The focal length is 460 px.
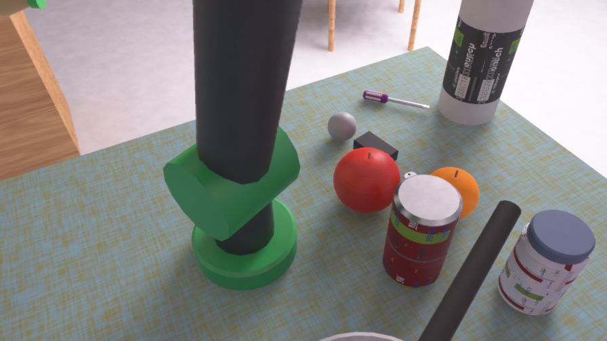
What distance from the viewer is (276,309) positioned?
0.501 meters

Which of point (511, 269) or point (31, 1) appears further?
point (31, 1)

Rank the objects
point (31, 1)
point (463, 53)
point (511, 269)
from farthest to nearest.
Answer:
point (31, 1), point (463, 53), point (511, 269)

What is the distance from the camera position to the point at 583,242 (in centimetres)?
42.0

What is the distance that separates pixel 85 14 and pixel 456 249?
8.566ft

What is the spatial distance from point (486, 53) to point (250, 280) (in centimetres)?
42.5

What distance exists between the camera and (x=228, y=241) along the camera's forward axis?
0.494m

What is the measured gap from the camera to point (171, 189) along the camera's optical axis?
46.3 cm

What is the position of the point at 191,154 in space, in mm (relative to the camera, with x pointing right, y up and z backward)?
(-102, 15, -423)

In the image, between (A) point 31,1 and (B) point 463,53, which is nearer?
(B) point 463,53

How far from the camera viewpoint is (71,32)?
2408 millimetres

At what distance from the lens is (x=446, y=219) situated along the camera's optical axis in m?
0.429

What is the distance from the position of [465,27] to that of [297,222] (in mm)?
343

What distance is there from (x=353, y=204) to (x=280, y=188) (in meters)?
0.125

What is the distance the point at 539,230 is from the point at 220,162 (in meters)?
0.300

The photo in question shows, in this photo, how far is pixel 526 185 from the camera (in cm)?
61.7

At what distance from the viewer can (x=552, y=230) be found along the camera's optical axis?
0.430 m

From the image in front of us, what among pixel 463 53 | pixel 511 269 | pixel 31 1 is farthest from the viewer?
pixel 31 1

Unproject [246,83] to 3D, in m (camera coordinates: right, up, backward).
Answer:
(-0.039, 0.059, -0.316)

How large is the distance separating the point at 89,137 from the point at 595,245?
5.782 ft

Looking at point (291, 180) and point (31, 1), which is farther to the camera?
point (31, 1)

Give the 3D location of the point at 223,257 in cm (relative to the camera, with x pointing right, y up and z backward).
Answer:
(-8.7, -9.6, -50.7)

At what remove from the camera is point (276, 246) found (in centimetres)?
51.6
